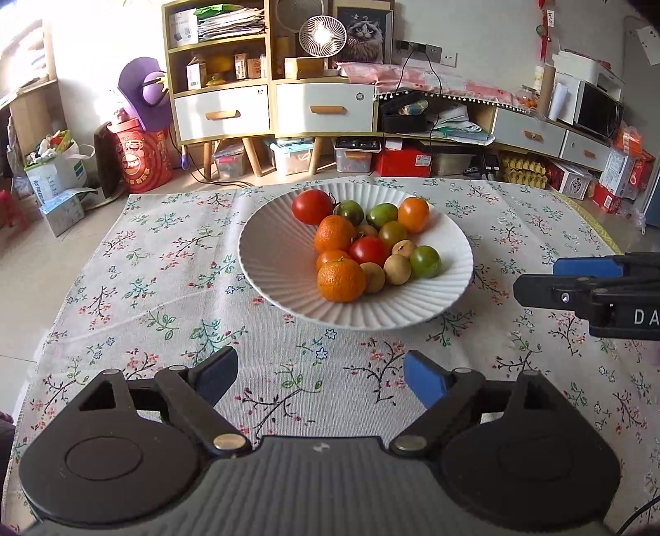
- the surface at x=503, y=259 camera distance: 262 mm
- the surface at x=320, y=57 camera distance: 794 mm
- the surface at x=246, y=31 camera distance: 644 mm
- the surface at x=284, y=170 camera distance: 1022 mm
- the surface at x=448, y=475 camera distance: 46 mm
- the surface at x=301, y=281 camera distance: 219 mm
